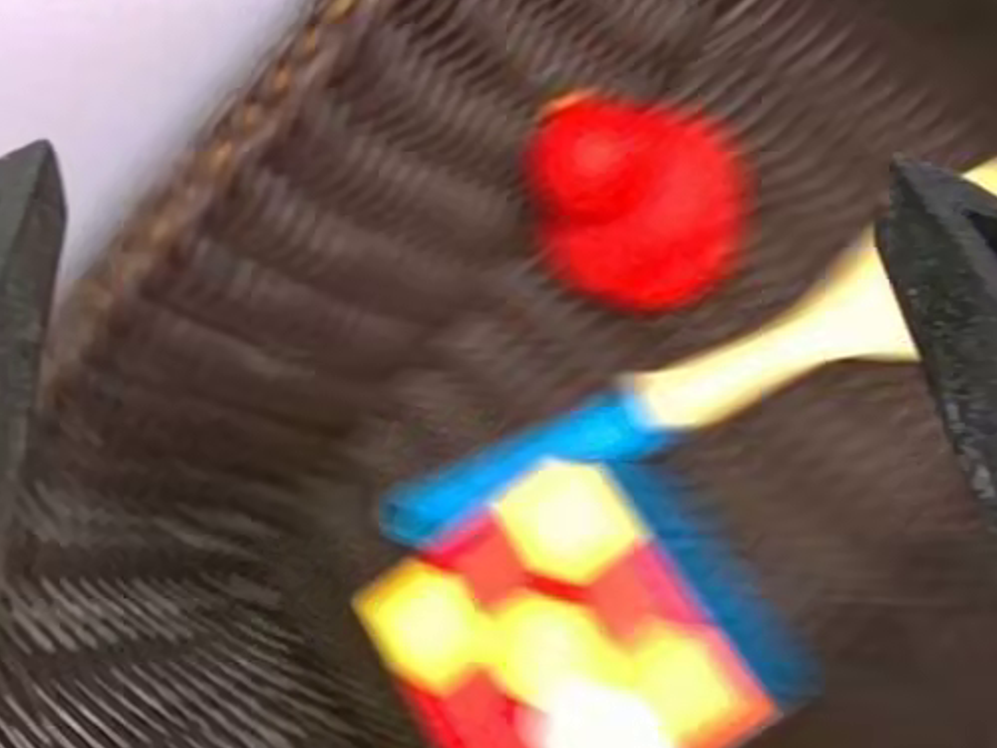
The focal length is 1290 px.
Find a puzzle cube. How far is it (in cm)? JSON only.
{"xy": [577, 651], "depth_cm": 24.8}
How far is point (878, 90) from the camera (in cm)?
30.6
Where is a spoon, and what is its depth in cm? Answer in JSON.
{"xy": [798, 344], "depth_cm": 30.1}
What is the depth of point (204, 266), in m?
0.29
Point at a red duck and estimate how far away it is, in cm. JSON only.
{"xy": [635, 202], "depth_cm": 29.7}
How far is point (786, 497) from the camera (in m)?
0.30
